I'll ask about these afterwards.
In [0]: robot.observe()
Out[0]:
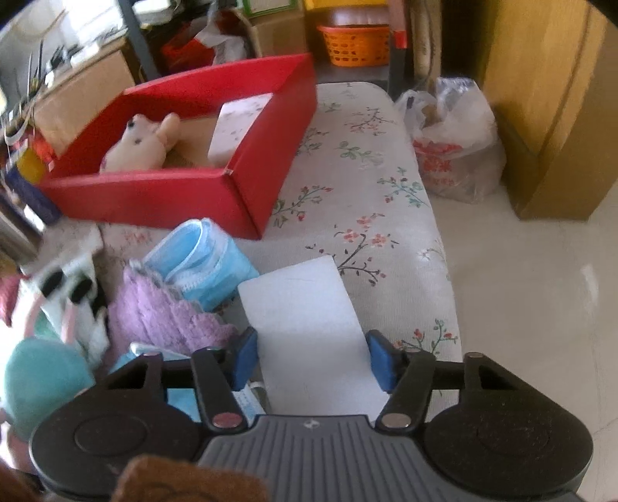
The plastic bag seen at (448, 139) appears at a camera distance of 13.0 in.
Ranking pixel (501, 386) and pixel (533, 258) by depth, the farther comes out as pixel (533, 258).
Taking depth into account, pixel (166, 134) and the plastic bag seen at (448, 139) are 13.6 in apart.
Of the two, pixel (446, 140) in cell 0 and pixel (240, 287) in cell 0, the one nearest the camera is pixel (240, 287) in cell 0.
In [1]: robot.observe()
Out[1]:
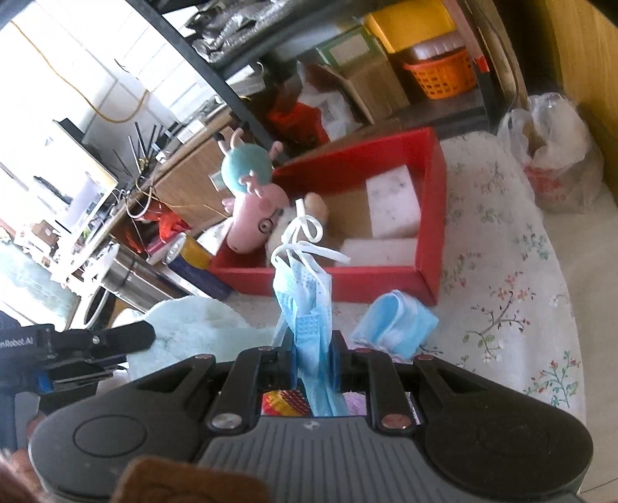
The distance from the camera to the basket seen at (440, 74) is 21.1 in.
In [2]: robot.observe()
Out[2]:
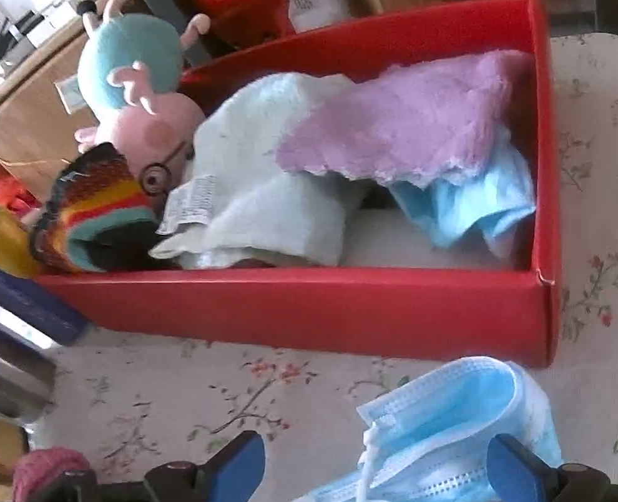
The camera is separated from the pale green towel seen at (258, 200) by 7.5 in.
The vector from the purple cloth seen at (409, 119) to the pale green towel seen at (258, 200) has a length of 2.7 in.
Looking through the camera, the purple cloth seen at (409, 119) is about 7.3 in away.
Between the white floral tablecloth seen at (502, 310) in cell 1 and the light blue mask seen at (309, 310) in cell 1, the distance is 7.2 in.
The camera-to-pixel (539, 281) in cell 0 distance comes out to 17.0 in.
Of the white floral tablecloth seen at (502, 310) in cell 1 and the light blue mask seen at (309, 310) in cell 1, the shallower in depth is the light blue mask.
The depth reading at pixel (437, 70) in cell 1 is 20.9 in.
